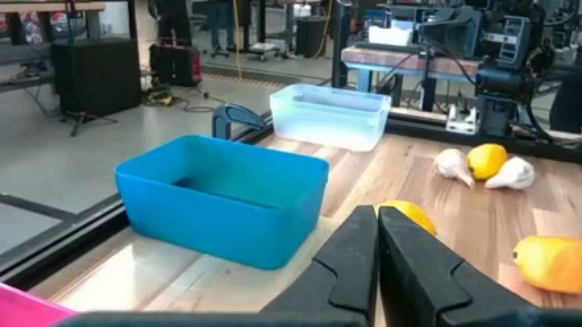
the depth move for the yellow fruit at (489,156) to reach the yellow toy lemon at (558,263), relative to the camera, is closer
Looking at the image, the yellow fruit at (489,156) is positioned relative to the yellow toy lemon in this vertical direction: up.
To bring the yellow toy lemon to the horizontal middle of the image, push it to the left.
